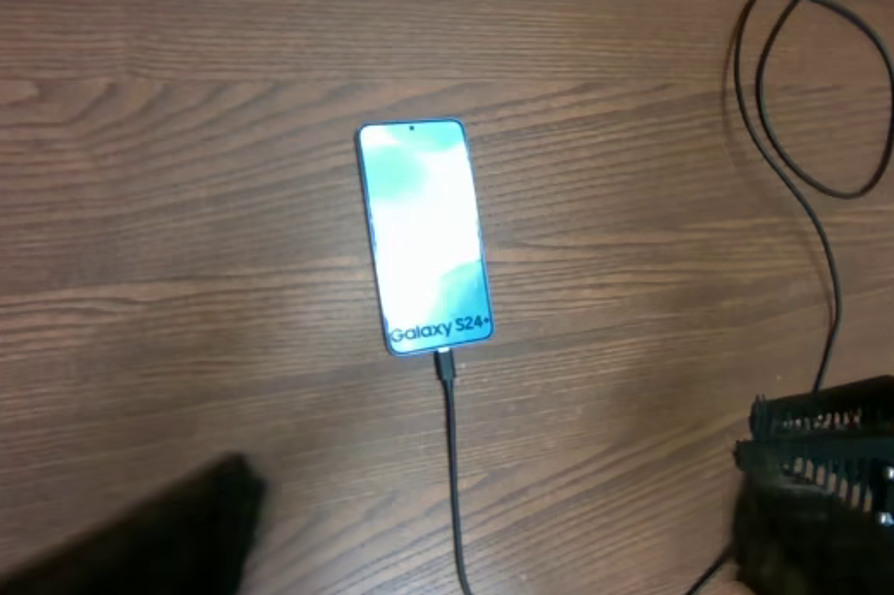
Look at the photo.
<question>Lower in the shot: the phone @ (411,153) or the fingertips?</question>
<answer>the fingertips</answer>
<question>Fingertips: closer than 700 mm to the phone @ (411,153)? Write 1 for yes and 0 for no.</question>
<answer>1</answer>
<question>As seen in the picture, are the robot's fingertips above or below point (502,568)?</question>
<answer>above</answer>
